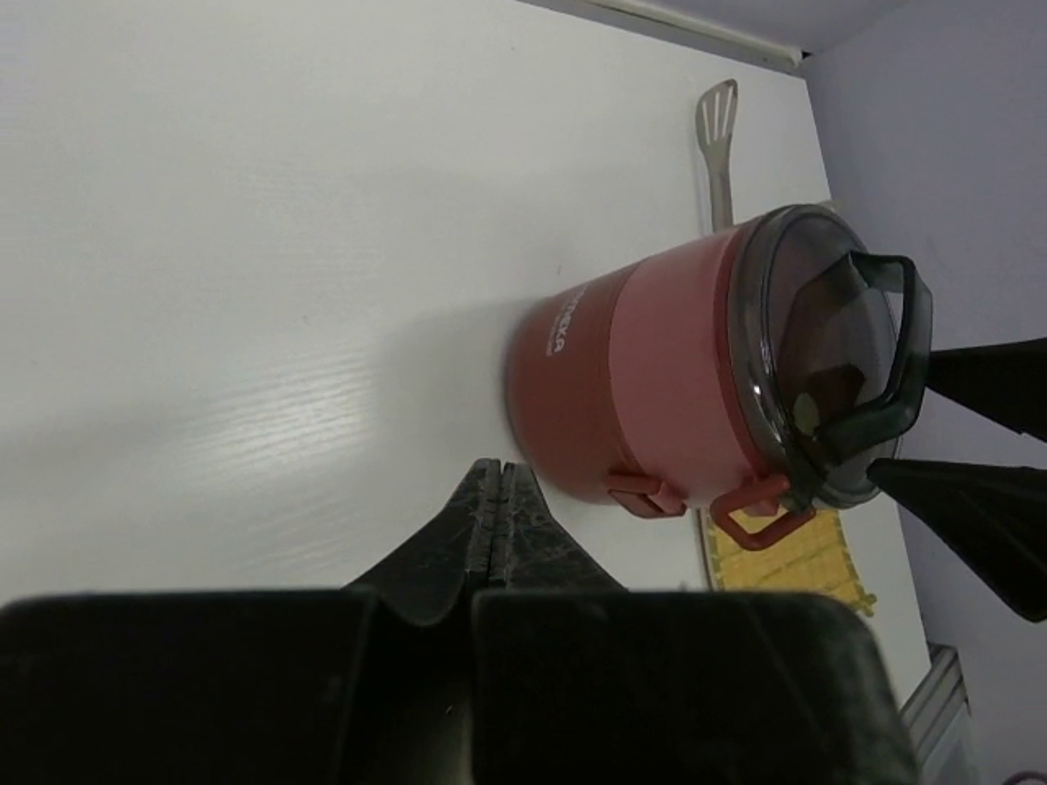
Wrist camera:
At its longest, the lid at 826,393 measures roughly fourteen centimetres.
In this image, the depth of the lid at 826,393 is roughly twenty-eight centimetres.
